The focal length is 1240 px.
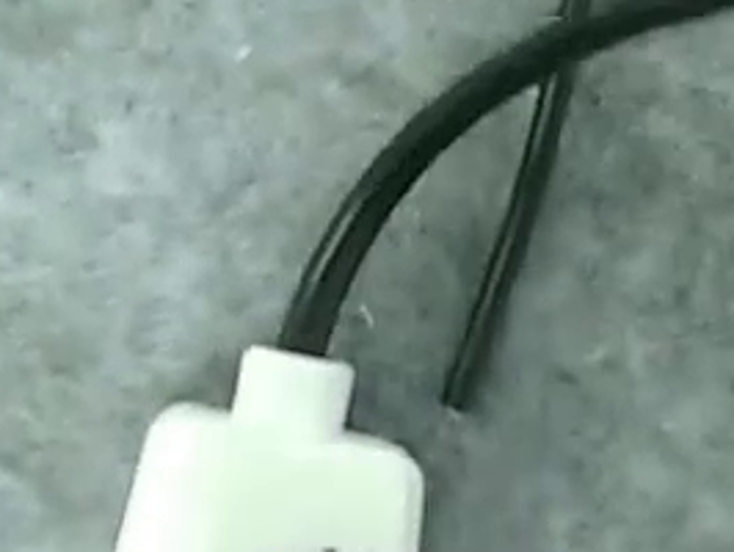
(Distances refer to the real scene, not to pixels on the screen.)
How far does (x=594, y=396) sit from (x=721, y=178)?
2.9cm

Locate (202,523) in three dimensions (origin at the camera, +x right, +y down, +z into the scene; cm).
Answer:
(-1.7, 2.5, 12.7)

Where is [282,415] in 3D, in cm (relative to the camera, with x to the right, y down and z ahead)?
(-0.9, 1.4, 12.9)

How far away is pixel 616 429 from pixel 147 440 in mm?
53

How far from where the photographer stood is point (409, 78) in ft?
0.454

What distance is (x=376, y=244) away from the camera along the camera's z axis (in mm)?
139

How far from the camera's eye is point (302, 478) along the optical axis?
0.420 ft

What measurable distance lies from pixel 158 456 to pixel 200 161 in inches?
1.26

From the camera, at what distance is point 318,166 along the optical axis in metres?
0.138

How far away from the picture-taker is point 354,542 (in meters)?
0.128

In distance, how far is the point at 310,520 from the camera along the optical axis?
128 millimetres

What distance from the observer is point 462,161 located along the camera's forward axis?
0.139 m

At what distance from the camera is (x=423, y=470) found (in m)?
0.140

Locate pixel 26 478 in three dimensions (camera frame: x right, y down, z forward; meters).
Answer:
(-0.036, 0.022, 0.136)

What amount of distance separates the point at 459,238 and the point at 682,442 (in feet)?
0.118

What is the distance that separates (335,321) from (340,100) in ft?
0.079

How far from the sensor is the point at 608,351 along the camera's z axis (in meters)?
0.142
